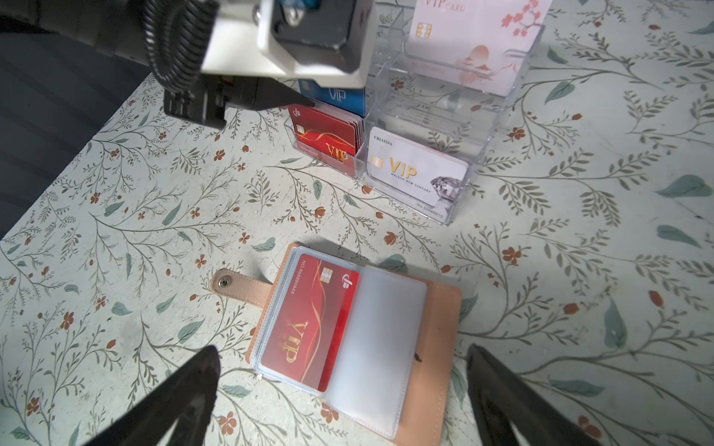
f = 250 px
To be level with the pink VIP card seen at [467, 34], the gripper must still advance 14.6 centimetres.
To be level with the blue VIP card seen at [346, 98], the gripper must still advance 19.8 centimetres.
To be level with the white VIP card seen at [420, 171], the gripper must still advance 14.0 centimetres.
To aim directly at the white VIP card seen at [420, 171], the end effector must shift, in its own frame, up.
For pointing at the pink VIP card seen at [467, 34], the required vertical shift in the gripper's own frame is up.
